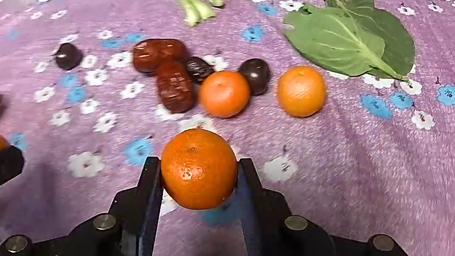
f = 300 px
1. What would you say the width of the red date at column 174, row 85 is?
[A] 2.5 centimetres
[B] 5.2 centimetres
A
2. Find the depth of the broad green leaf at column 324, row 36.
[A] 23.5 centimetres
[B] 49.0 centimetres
A
